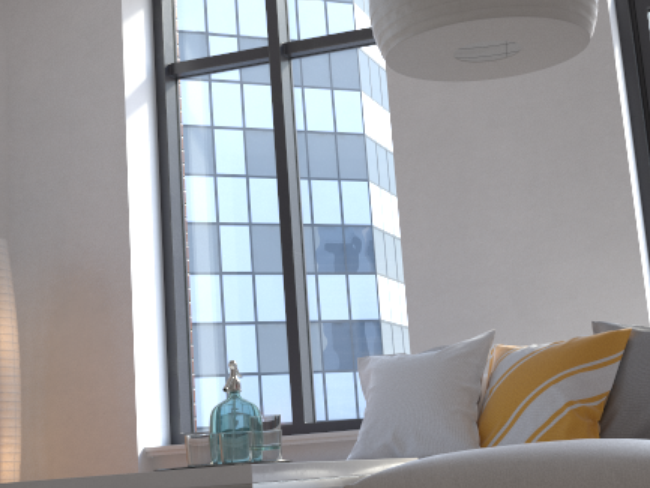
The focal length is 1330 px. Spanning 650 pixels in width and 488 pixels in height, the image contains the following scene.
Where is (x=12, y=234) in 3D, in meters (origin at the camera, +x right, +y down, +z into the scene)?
(-1.51, -0.05, 6.43)

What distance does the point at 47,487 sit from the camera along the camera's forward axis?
8.11 ft

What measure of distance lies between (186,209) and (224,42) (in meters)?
0.87

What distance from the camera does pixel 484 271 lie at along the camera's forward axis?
5.64 meters

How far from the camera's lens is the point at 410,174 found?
19.0ft

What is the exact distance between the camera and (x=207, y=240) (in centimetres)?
660

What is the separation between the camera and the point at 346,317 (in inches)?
248

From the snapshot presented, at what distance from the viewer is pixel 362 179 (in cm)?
637

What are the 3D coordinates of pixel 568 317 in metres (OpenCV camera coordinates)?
(1.00, 0.30, 5.50)

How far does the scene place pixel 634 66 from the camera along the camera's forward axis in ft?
19.3

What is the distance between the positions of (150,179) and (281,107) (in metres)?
0.73

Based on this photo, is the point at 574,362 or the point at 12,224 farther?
the point at 12,224

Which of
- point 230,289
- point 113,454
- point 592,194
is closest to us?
point 592,194

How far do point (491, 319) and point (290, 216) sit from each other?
1.21 meters

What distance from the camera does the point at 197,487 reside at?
93.5 inches

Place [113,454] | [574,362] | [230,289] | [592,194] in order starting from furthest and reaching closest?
[230,289] > [113,454] > [592,194] > [574,362]

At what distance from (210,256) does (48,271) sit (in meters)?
0.79

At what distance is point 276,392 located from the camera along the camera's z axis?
6.37 meters

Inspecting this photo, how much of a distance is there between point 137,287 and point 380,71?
1556 millimetres

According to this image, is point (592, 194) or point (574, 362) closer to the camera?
point (574, 362)

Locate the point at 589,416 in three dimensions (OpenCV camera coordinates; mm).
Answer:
(821, 533, 4200)

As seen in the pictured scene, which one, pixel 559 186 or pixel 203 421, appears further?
pixel 203 421

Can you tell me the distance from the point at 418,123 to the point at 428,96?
0.42 feet
